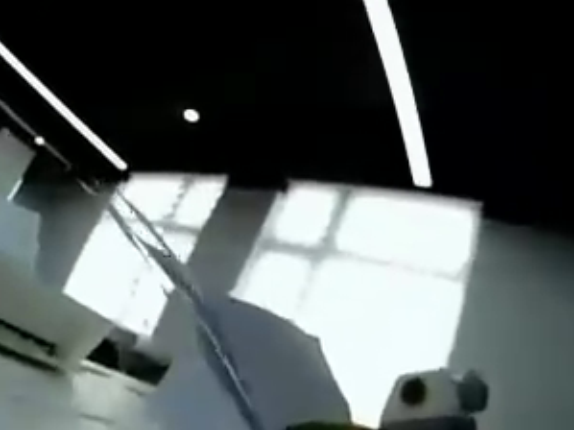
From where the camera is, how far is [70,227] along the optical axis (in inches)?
191.53

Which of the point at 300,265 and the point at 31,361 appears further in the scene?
the point at 300,265

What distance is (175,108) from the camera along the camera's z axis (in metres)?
3.871

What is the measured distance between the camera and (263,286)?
10.310ft

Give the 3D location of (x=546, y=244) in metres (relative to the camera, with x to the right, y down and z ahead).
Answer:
(1.845, 0.134, 2.465)

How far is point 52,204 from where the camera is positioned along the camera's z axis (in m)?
5.466

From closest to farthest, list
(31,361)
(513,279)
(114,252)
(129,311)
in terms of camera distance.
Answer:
(31,361), (513,279), (129,311), (114,252)

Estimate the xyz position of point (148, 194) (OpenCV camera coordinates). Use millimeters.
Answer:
(-1591, -271, 4513)

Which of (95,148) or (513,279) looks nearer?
(513,279)

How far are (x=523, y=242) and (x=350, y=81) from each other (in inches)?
67.19

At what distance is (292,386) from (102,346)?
2.256 m

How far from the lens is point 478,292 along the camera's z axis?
247.1cm

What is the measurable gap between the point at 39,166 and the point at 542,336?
6.969m

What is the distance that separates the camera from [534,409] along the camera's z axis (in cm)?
187.3

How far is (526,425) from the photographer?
184.1 cm

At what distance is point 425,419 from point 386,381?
232.1cm

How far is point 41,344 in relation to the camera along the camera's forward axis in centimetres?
70.9

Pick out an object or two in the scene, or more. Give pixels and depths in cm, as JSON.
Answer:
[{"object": "white printer", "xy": [6, 308], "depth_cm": 62.6}]
